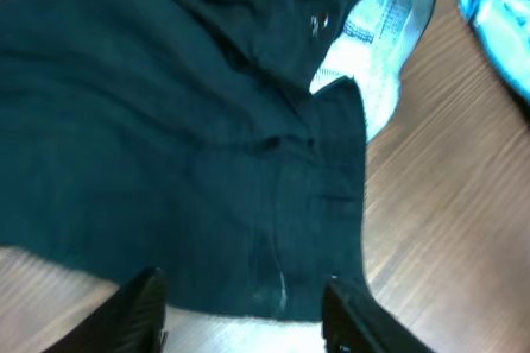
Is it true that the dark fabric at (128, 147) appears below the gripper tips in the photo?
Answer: Nope
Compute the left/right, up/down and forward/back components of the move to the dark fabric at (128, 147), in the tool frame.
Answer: Left: 108 millimeters, down: 81 millimeters, forward: 248 millimeters
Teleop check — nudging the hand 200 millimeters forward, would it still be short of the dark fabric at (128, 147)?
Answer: Yep
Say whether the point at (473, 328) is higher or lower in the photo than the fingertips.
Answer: Lower
